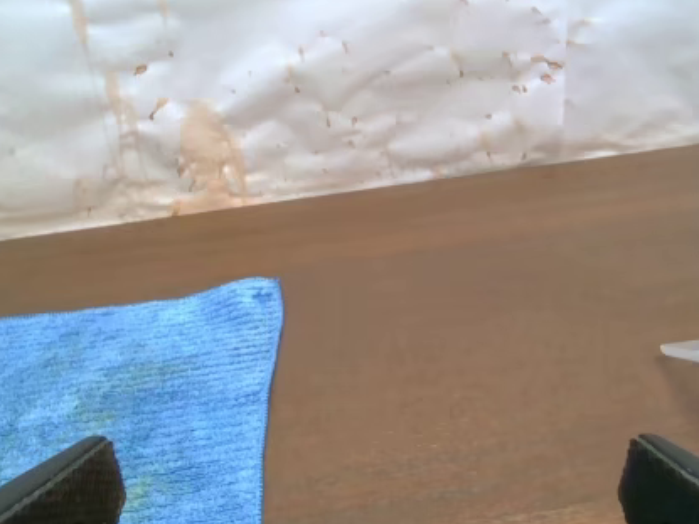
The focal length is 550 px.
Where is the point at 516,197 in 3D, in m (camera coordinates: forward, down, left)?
(0.557, -0.065, -0.171)

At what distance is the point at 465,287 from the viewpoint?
43.4 cm

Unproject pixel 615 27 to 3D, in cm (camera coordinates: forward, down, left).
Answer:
(56.5, -24.4, -27.8)

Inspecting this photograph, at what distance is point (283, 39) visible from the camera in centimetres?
54.9

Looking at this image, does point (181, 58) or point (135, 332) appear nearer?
point (135, 332)

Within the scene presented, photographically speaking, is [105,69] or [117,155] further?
[117,155]

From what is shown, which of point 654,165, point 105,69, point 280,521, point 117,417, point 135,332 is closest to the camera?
point 280,521

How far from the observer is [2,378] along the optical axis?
401 mm

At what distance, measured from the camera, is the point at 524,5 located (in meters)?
0.548

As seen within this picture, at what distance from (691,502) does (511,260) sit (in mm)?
401

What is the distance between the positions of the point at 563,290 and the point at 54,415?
37.1cm

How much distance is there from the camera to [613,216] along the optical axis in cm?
50.2

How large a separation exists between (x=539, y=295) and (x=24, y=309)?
1.444 feet

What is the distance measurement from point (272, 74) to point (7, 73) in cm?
26.0

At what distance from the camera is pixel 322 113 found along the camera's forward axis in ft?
1.919

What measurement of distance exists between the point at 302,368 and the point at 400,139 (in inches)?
12.66

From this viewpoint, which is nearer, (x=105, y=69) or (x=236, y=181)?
(x=105, y=69)

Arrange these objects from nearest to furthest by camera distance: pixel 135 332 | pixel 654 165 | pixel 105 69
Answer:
1. pixel 135 332
2. pixel 105 69
3. pixel 654 165

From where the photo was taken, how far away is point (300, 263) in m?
0.496

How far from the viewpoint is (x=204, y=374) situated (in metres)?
0.378

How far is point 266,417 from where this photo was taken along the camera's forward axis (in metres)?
0.340

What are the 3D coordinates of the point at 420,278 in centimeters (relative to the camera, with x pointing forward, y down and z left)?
(45.1, 1.4, -5.9)

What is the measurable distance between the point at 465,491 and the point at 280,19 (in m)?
0.461
